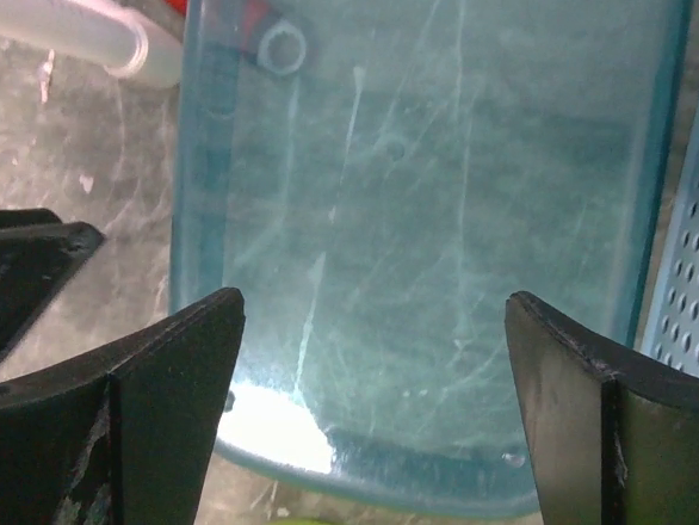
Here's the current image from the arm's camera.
The approach-axis offset between the TCP and the teal container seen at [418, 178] is 14 cm.
To be in line with the teal container, the fingertips should slide 2 cm right.
